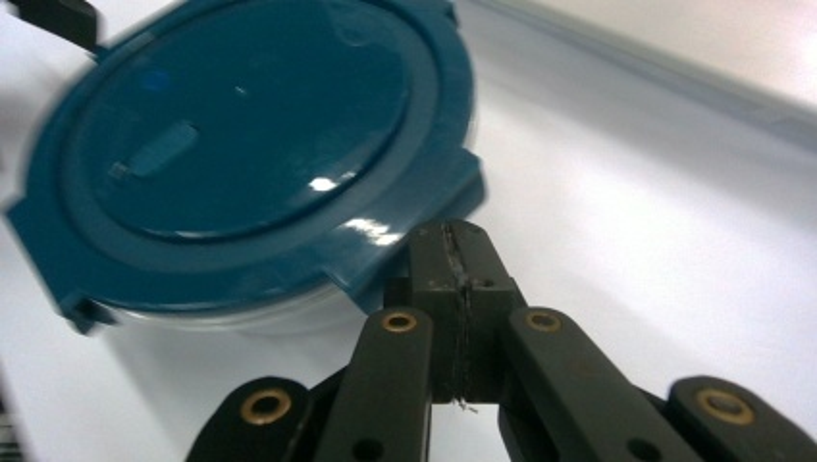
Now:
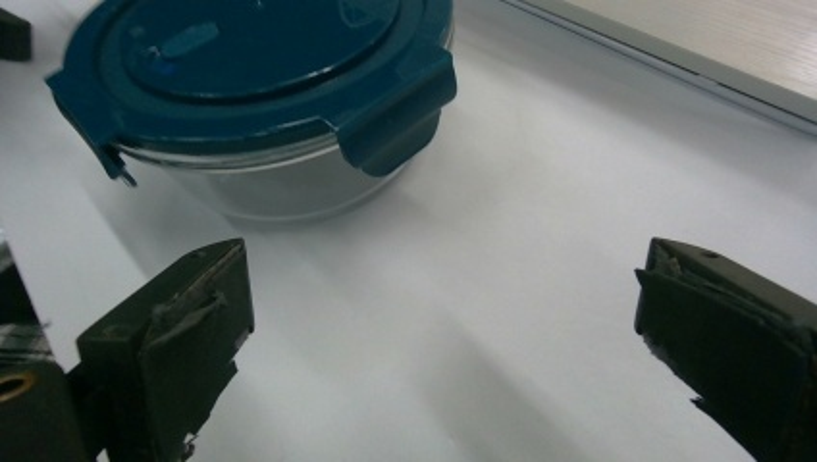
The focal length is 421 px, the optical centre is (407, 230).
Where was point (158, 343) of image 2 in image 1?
on the gripper
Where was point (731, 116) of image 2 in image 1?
[793, 156]
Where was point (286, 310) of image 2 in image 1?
hidden
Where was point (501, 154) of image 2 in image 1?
[529, 220]
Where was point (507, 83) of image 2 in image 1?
[528, 125]
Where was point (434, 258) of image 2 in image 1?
hidden
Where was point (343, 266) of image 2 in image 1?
hidden
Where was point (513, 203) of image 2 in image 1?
[547, 283]
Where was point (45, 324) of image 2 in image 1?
out of view
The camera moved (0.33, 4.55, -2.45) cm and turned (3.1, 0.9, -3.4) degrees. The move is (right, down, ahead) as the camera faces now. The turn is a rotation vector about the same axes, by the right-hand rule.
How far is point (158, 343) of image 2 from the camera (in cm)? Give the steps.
In image 1: it moves with the camera, so can't triangulate
Estimated depth ≈ 6.0 cm
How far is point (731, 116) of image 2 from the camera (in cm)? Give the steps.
In image 1: (793, 156)
Lens distortion: small
With the camera's turn undone = (793, 156) rotated by (-3.1, -0.9, 3.4) degrees = (782, 202)
Parallax in y = 202 - 116 = 86 px
Pixels from centre = 202 - 230 = -28 px
Depth = (focal length × move down - pixels from centre × move ahead) / parallax = (421 × 4.55 - (-28) × (-2.45)) / 86 = (1915.55 - 68.6) / 86 = 1846.95 / 86 = 21.5 cm
